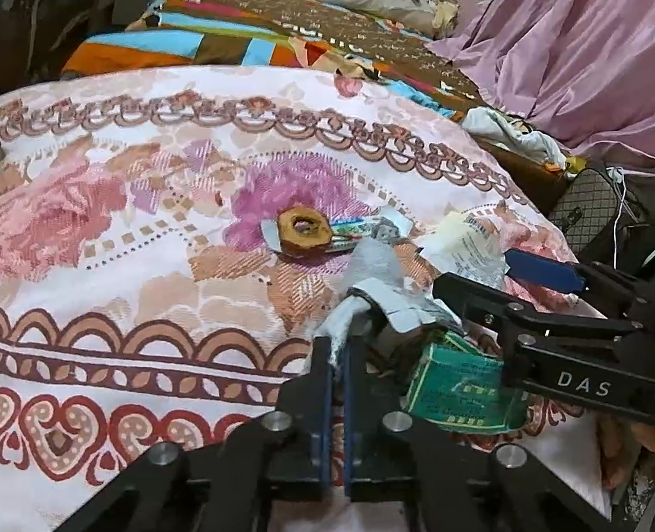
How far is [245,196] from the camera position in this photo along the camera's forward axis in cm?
17.3

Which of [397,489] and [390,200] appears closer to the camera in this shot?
[397,489]

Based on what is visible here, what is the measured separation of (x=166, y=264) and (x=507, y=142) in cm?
87.5

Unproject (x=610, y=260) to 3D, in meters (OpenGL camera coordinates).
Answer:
(0.719, 0.011, -0.725)

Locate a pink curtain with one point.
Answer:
[639, 29]

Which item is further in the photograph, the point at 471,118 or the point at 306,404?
the point at 471,118

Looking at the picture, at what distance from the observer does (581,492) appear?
11.4 centimetres

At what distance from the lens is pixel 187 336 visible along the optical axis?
112 mm

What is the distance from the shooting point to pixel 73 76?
35.8 cm

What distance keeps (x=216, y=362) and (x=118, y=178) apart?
4.16 inches

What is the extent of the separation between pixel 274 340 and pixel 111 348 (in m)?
0.056

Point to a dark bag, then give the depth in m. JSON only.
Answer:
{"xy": [587, 202], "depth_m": 0.788}

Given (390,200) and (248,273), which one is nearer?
(248,273)

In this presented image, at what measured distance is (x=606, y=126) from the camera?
2.929 feet

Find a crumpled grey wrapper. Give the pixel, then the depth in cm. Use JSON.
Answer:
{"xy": [373, 279], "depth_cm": 13.7}

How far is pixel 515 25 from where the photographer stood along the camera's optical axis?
112.3 centimetres

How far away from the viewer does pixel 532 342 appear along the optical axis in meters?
0.113

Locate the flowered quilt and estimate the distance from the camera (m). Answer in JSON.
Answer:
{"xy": [106, 249], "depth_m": 0.125}

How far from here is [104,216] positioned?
0.136m

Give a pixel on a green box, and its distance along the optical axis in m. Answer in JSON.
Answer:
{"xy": [462, 385], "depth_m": 0.116}

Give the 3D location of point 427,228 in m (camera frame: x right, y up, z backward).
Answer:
(0.059, 0.022, -0.210)

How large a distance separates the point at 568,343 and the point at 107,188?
0.680ft
